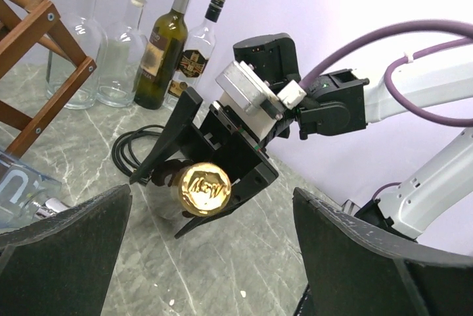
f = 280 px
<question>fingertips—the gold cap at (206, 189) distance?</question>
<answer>0.3 cm</answer>
